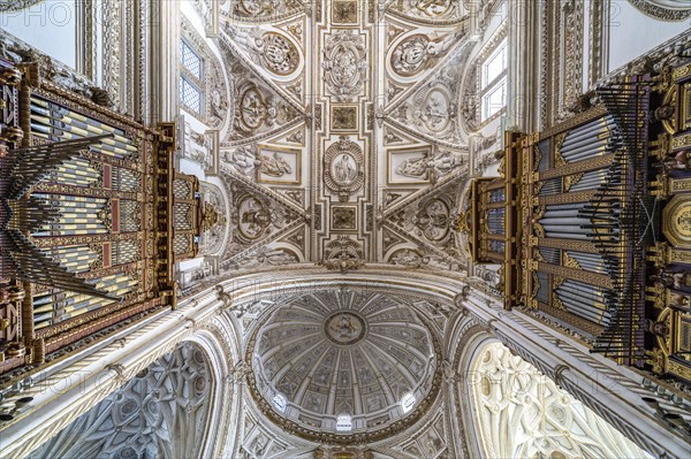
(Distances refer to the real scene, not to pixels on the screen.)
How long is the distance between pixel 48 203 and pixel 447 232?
16.3 meters

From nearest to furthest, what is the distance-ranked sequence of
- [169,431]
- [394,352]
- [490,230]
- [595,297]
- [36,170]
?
[36,170]
[595,297]
[490,230]
[169,431]
[394,352]

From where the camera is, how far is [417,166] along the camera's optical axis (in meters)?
19.7

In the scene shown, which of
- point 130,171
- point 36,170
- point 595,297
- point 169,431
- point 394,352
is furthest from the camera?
point 394,352

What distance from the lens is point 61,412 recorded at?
6.71 m

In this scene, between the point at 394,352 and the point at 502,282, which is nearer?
the point at 502,282

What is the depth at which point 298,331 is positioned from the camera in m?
22.0

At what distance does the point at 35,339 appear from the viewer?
695 centimetres

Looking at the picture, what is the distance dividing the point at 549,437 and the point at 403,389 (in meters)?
7.77

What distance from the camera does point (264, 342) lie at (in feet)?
67.9

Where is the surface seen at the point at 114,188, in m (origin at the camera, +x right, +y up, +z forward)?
(-6.03, 1.08, 9.47)

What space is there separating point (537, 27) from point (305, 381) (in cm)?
2055

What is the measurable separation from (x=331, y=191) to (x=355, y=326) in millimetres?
8371

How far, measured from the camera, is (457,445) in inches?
688

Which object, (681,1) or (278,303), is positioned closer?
(681,1)

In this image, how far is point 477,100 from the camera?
57.2ft

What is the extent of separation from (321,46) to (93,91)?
13424 millimetres

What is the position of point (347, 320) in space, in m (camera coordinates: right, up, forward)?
(0.11, -5.57, 22.17)

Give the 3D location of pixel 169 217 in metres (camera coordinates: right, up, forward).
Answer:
(-5.55, 0.36, 11.45)

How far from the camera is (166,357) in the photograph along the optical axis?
16391 millimetres

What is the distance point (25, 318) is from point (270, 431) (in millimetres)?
15557

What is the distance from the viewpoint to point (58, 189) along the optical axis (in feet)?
25.7

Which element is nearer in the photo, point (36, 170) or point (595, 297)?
point (36, 170)
